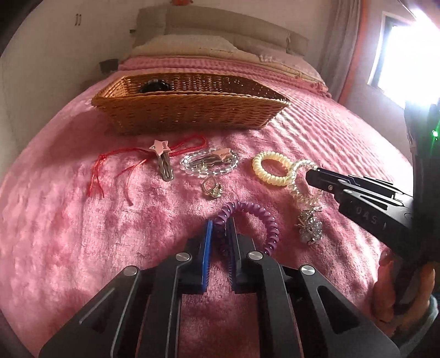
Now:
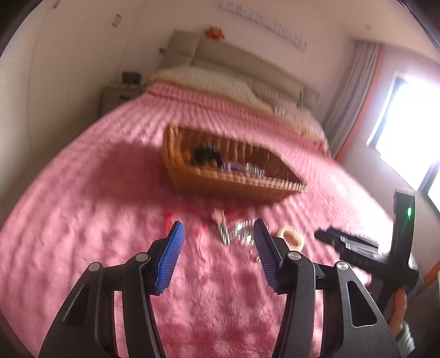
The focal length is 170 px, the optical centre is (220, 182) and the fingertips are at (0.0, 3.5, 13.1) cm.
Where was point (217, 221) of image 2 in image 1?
[157, 153]
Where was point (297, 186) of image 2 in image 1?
[276, 100]
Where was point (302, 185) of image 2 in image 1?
[285, 100]
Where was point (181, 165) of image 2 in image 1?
[114, 99]
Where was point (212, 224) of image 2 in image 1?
[152, 159]
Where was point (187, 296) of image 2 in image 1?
[101, 252]
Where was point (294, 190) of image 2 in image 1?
[271, 105]
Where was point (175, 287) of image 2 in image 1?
[88, 239]
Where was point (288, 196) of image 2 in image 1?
[269, 118]
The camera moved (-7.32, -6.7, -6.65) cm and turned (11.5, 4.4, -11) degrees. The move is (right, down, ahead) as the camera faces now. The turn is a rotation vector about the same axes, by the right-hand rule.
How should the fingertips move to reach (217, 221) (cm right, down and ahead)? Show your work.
In image 1: (157, 153)
Lens distortion: small
With the camera's turn undone = (157, 153) rotated by (-11.5, -4.4, 11) degrees = (147, 174)
Shift in x = 147 - 217 = -70 px
Pixels from centre = 147 - 220 = -73 px
Depth = (focal length × move right - pixels from centre × move ahead) / shift = (170 × (-7.32) - (-73) × (-6.65)) / (-70) = (-1244.4 - 485.45) / (-70) = -1729.85 / (-70) = 24.7 cm
Right of the camera ≈ -0.4 cm
Down from the camera ≈ 5.8 cm
From the fingertips = (right, down, depth) - fingertips = (-0.4, 5.8, 24.7) - (0.0, 3.5, 13.1) = (-0.4, 2.3, 11.6) cm
If I closed now, would that point be between the fingertips? no
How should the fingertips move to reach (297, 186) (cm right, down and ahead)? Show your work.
In image 1: (276, 100)
Lens distortion: too large to triangulate
Depth ≈ 30.6 cm
Right of the camera ≈ 15.1 cm
Down from the camera ≈ 0.8 cm
From the fingertips = (right, down, depth) - fingertips = (15.1, 0.8, 30.6) - (0.0, 3.5, 13.1) = (15.1, -2.7, 17.5) cm
If I closed now, would that point be between the fingertips? no
